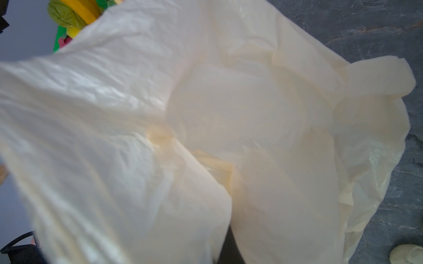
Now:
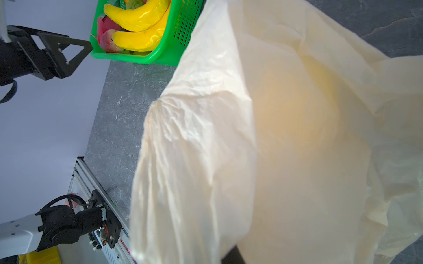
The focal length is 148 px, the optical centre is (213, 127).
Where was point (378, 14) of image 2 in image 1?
[318, 34]
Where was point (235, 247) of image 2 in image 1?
on the gripper
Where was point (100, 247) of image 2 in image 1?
out of view
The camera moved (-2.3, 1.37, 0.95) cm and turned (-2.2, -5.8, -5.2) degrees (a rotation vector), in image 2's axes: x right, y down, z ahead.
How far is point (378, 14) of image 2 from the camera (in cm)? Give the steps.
Match in image 1: (318, 34)
Lens distortion: small, but non-square pixels can throw off triangulation
Depth by eye ~ 19.6 cm
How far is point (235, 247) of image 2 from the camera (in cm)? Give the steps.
Match in image 1: it moves with the camera, so can't triangulate
Depth by eye ~ 6.3 cm
